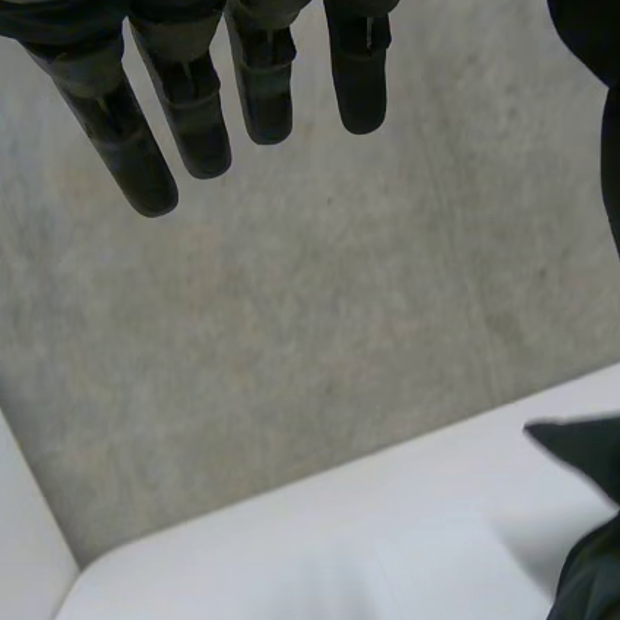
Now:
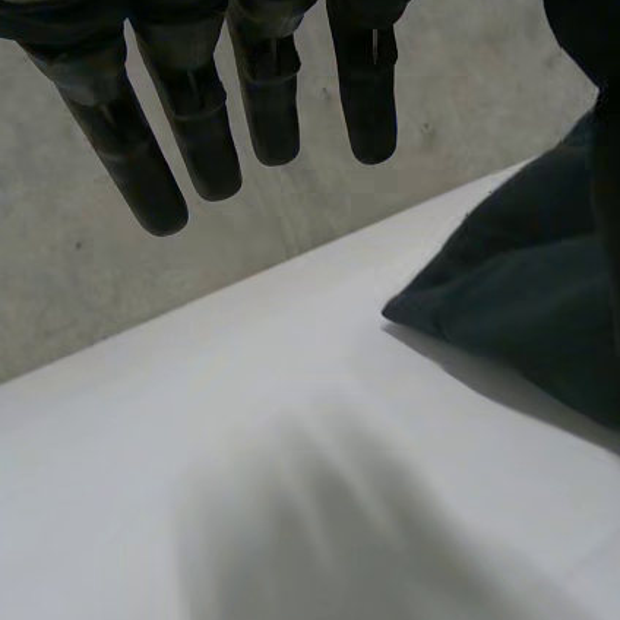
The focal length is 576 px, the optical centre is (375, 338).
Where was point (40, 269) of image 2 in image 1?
[298, 407]
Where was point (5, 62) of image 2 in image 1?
[298, 253]
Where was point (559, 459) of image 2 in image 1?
out of view
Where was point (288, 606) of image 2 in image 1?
out of view
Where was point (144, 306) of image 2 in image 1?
[370, 440]
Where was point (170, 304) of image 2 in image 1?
[391, 440]
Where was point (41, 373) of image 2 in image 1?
[290, 492]
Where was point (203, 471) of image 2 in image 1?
out of view
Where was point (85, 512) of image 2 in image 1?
out of view
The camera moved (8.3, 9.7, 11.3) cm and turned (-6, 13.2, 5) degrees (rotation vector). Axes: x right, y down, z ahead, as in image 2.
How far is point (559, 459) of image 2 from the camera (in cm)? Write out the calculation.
Match in image 1: out of view, so can't triangulate
Depth by eye: about 23.8 cm
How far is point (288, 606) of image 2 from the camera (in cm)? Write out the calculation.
Match in image 1: out of view, so can't triangulate
Depth by eye: about 21.0 cm
